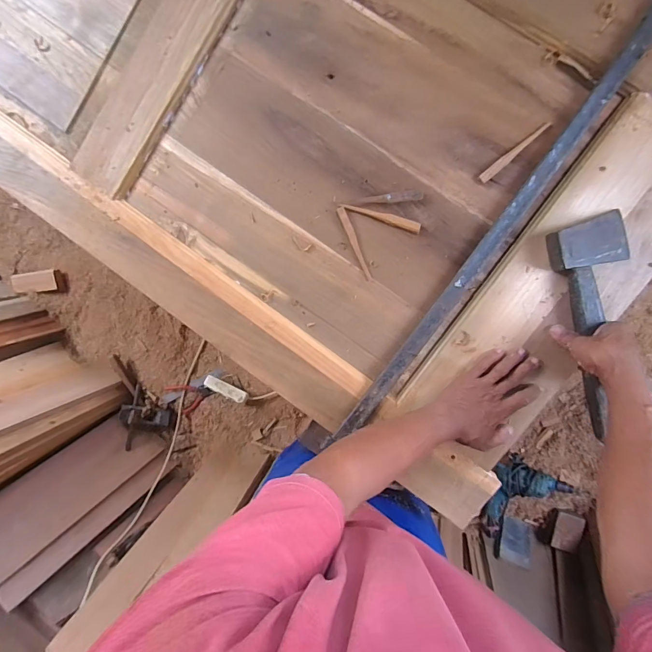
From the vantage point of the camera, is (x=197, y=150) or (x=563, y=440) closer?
(x=197, y=150)

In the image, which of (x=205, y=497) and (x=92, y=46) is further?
(x=205, y=497)

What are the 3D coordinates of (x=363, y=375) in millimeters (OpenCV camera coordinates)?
(65, 85, 648)

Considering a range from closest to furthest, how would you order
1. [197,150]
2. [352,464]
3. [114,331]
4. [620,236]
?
[352,464] < [620,236] < [197,150] < [114,331]

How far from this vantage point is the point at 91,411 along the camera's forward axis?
52.91 inches

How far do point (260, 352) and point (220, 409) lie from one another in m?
0.836

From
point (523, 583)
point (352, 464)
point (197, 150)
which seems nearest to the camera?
point (352, 464)

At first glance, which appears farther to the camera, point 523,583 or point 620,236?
point 523,583

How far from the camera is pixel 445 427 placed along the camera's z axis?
1.768 ft

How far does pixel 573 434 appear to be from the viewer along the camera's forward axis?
122.2cm

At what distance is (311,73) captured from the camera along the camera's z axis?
0.612 m

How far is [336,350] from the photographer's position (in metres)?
0.652

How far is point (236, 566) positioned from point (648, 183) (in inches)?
28.03

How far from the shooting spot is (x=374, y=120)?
60.8 centimetres

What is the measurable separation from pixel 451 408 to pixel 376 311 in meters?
0.193

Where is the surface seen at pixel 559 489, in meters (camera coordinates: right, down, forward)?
(0.732, 0.512, 1.176)

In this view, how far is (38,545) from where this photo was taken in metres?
1.147

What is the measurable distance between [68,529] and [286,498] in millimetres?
1286

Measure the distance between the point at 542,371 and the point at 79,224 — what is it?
2.778 ft

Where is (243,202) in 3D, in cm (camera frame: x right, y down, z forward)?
(-14.2, -21.2, 64.2)

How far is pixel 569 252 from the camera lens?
54.6 centimetres

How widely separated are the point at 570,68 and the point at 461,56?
0.160 metres

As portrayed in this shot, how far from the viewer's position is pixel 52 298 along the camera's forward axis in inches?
58.71
